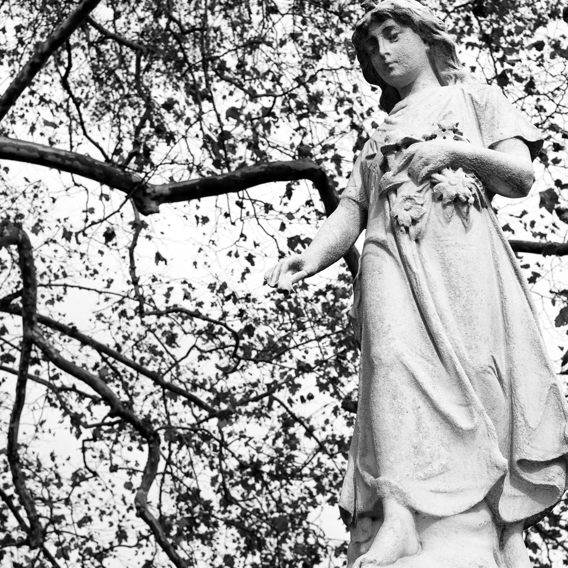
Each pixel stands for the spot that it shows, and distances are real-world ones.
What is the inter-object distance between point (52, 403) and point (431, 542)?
7919mm

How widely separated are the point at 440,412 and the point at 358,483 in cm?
38

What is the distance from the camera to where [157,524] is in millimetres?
10384

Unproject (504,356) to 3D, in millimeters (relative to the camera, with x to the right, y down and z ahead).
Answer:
(767, 251, 4555)

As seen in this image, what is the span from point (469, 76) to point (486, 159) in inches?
28.6

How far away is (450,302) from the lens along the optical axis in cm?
457

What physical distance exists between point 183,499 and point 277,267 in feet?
22.9

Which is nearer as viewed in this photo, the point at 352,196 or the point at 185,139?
the point at 352,196

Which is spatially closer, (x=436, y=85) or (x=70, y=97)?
(x=436, y=85)

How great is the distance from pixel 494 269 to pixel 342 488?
97 cm

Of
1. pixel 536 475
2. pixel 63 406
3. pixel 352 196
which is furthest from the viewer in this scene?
pixel 63 406

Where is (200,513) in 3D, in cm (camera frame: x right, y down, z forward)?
(-74, 202, 1148)

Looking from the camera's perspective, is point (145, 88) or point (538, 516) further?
point (145, 88)

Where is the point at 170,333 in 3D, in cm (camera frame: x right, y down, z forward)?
(-106, 46, 1214)

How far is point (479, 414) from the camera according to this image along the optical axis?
14.2ft

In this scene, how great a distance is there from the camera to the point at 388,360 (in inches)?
175

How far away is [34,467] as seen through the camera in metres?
12.3

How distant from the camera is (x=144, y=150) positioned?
36.9ft

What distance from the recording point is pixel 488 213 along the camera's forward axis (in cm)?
487

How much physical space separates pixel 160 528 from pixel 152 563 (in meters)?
1.47

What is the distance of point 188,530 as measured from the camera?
11350 mm

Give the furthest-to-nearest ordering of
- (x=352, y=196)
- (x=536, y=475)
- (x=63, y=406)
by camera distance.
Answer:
1. (x=63, y=406)
2. (x=352, y=196)
3. (x=536, y=475)

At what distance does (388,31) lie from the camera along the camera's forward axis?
536 cm
